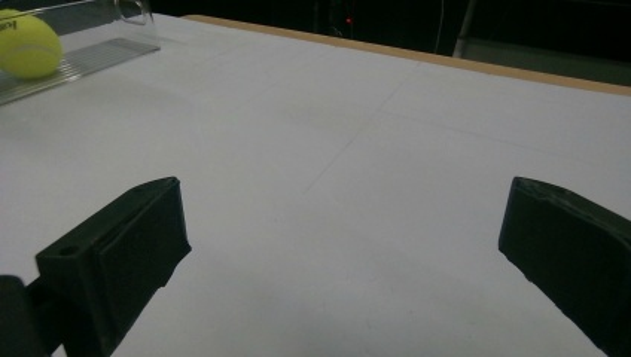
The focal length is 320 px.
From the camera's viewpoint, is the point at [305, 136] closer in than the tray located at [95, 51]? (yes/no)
yes
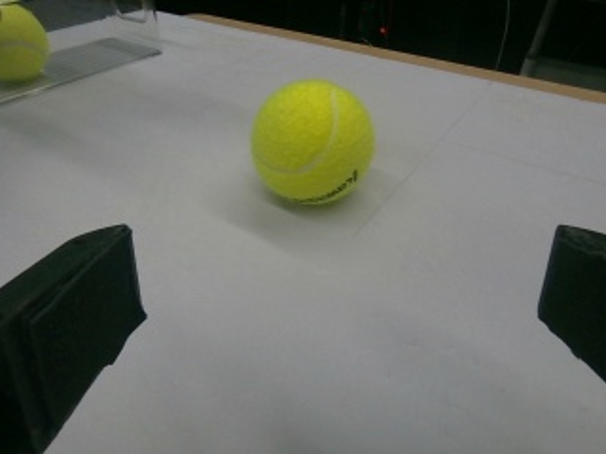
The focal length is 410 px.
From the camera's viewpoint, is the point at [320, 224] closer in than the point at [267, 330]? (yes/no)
no
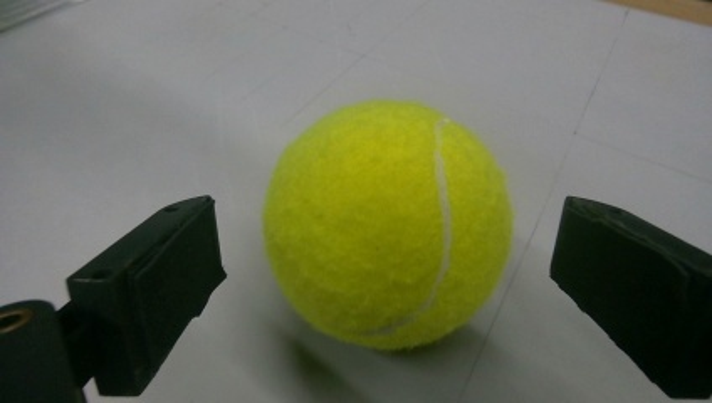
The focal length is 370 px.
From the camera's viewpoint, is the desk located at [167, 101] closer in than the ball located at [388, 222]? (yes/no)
no
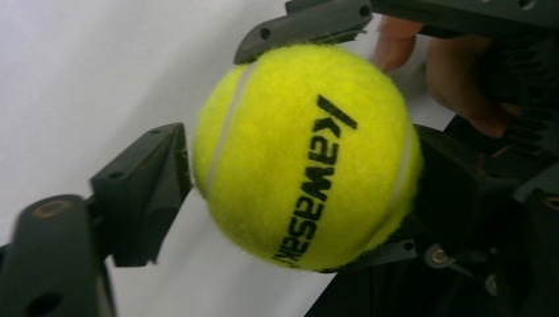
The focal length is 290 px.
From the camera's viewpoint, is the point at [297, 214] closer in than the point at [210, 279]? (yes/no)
yes
